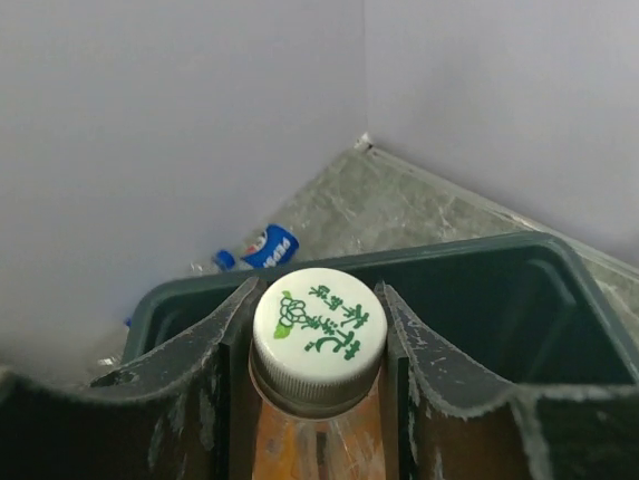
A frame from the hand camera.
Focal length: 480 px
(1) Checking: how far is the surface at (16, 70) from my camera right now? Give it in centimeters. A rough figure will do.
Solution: Close to 42 centimeters.
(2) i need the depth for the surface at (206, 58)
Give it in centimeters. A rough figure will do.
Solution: I'd say 56 centimeters.
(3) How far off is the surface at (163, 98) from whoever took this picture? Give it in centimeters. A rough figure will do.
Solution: Estimated at 54 centimeters.
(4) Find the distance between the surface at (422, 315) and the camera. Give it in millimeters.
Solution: Roughly 331 millimeters from the viewpoint.
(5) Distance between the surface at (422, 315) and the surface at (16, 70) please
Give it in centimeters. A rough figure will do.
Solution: Approximately 40 centimeters.
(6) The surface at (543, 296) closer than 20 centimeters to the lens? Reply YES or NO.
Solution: NO
